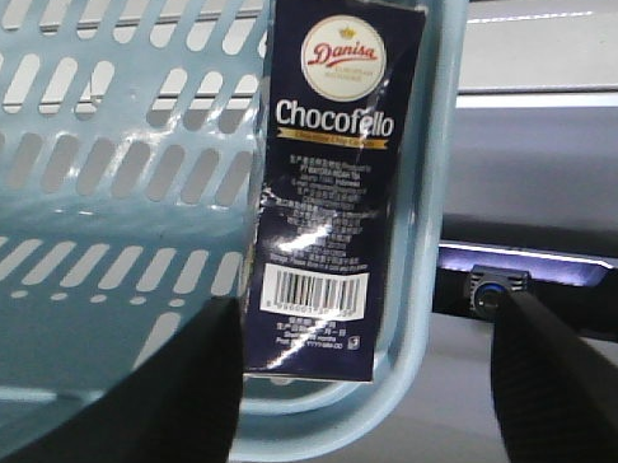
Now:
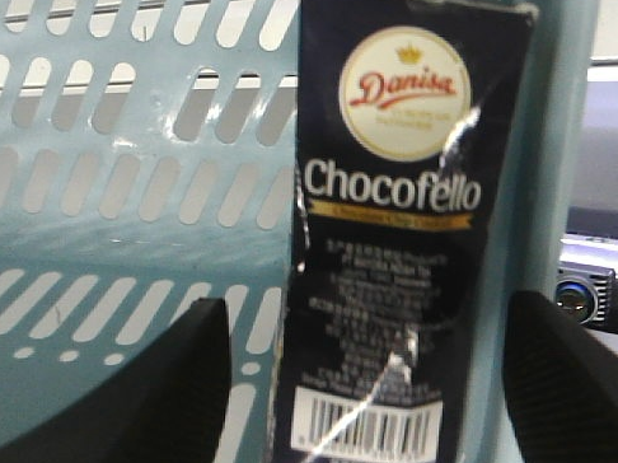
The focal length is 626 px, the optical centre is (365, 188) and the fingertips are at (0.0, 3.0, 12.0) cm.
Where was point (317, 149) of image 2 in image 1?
[285, 93]
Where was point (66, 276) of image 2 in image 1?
[47, 242]
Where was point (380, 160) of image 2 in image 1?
[327, 101]
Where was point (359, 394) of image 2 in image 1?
[310, 265]
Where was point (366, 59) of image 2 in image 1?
[319, 35]
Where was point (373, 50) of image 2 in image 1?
[323, 29]
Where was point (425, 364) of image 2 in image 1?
[356, 242]
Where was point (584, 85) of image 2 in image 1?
[458, 65]
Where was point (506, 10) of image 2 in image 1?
[408, 9]
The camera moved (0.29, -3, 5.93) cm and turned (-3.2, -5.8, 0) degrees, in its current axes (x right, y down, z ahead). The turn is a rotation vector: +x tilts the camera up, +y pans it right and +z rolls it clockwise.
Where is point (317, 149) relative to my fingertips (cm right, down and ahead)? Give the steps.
In image 1: (285, 93)
Lens distortion: small
Corrected for the turn = (285, 93) rotated by (3.2, 5.8, 0) degrees = (348, 58)
Disparity in y = 58 - 149 = -91 px
Pixels from centre = 58 - 188 = -130 px
Depth = (focal length * move down - pixels from centre * move ahead) / disparity = (626 * (-3) - (-130) * 5.93) / (-91) = (-1878 - (-770.9)) / (-91) = -1107.1 / (-91) = 12.2 cm
Right of the camera = (x - centre x) * depth / focal length = (317 - 365) * 12.2 / 626 = -0.9 cm
Down from the camera = (y - centre y) * depth / focal length = (149 - 188) * 12.2 / 626 = -0.8 cm
From the fingertips = (right, down, depth) - fingertips = (-0.9, -0.8, 12.2) - (0.0, 3.0, 12.0) = (-0.9, -3.8, 0.2) cm
Between the fingers? no
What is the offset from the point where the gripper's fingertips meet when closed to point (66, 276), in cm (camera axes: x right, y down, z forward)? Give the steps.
In image 1: (47, 242)
Lens distortion: small
Corrected for the turn = (47, 242) rotated by (3.2, 5.8, 0) degrees = (124, 205)
Disparity in y = 205 - 276 = -71 px
Pixels from centre = 205 - 188 = 17 px
Depth = (focal length * move down - pixels from centre * move ahead) / disparity = (626 * (-3) - 17 * 5.93) / (-71) = (-1878 - 100.81) / (-71) = -1978.81 / (-71) = 27.9 cm
Right of the camera = (x - centre x) * depth / focal length = (66 - 365) * 27.9 / 626 = -13.3 cm
Down from the camera = (y - centre y) * depth / focal length = (276 - 188) * 27.9 / 626 = 3.9 cm
From the fingertips = (right, down, depth) - fingertips = (-13.3, 3.9, 27.9) - (0.0, 3.0, 12.0) = (-13.3, 0.9, 15.9) cm
Between the fingers? no
